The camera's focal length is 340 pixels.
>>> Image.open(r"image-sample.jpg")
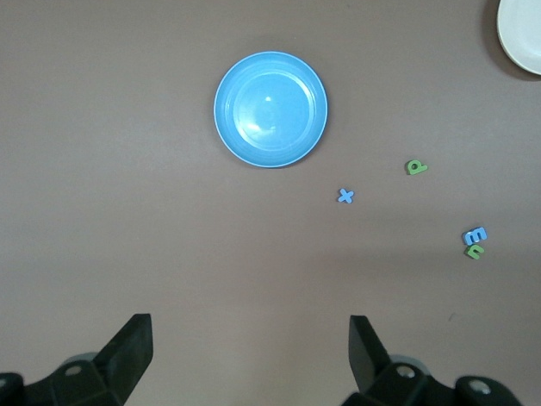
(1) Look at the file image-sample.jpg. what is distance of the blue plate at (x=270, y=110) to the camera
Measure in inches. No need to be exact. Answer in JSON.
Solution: {"result_in": 24}
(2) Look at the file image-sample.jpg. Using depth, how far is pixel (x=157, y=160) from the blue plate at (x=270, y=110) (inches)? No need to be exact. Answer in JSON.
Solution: {"result_in": 9}
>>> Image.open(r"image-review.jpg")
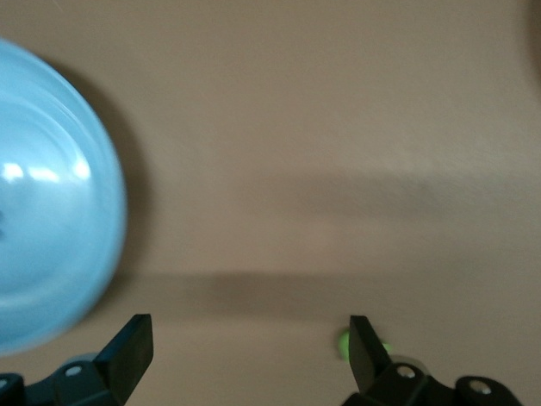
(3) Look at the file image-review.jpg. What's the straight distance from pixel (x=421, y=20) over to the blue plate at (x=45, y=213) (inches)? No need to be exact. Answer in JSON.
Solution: {"result_in": 11}
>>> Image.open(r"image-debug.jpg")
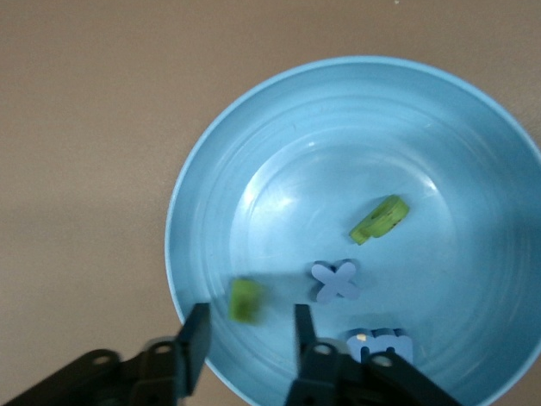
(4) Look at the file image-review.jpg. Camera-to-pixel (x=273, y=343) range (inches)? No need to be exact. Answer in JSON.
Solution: {"result_in": 10}
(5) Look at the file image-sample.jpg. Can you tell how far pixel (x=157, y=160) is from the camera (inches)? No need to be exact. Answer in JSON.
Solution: {"result_in": 25}
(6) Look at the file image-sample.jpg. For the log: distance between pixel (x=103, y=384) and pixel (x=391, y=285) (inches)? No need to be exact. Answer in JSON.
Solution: {"result_in": 24}
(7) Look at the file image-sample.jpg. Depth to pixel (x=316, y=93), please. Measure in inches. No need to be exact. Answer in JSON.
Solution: {"result_in": 23}
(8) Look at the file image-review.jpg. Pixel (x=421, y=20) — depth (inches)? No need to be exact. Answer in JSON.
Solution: {"result_in": 9}
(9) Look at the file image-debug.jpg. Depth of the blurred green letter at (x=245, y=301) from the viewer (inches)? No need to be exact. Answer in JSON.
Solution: {"result_in": 8}
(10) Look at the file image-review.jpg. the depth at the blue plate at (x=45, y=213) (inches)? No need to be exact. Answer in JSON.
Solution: {"result_in": 9}
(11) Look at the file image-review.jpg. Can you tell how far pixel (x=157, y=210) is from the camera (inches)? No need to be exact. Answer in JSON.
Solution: {"result_in": 9}
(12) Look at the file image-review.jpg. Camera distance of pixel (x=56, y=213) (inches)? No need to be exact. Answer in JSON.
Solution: {"result_in": 9}
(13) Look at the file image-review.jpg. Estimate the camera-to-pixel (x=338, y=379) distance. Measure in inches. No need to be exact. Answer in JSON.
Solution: {"result_in": 10}
